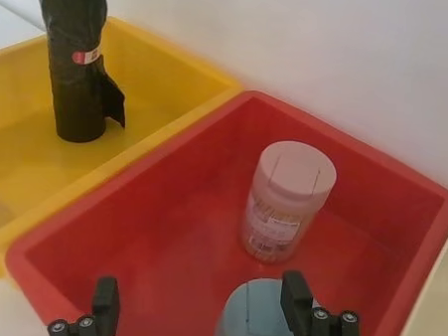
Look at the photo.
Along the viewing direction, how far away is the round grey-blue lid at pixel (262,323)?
17.4 cm
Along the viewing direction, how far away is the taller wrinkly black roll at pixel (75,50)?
29.4 cm
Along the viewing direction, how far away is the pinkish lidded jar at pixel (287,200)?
24.2 cm
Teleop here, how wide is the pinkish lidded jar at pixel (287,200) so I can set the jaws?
4.5 cm
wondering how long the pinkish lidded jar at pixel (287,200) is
8.9 cm
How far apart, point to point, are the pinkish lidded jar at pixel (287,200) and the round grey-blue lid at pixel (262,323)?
9.2 cm
